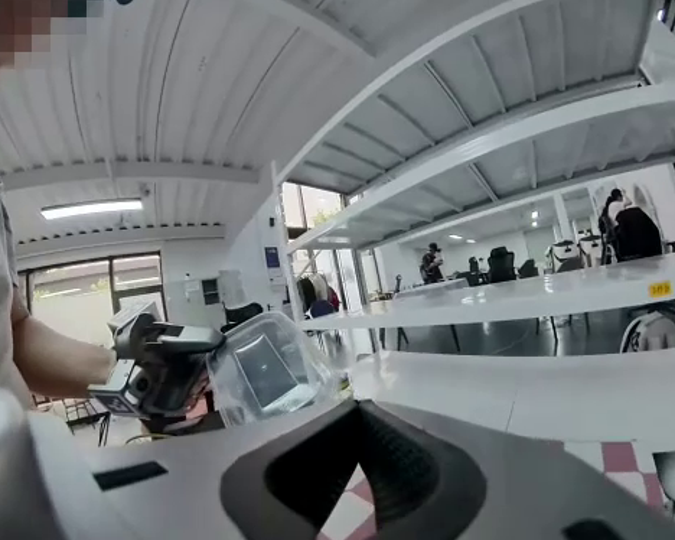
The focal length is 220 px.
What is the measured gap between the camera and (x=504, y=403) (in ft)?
1.739

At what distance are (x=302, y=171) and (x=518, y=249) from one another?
530.5 centimetres

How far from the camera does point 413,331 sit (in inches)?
125.51

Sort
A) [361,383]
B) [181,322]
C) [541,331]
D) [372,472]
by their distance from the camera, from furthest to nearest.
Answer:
[181,322]
[541,331]
[361,383]
[372,472]

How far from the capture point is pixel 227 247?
4.056 m

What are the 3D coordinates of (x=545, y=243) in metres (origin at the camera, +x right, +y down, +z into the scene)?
(4.732, -0.757, 3.775)

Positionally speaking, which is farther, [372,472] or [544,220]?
[544,220]

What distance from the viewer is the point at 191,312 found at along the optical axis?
10.180 ft

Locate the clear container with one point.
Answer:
(270,363)

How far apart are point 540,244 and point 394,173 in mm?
4975

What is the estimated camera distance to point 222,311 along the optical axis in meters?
3.427

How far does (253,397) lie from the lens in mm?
205

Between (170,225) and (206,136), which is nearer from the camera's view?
(206,136)

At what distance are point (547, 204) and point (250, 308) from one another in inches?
243.04

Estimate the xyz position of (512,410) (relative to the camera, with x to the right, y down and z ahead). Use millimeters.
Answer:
(555, 438, 479)

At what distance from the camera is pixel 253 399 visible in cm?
20.4

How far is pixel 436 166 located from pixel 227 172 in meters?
2.615

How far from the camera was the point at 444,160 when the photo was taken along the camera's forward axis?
527mm
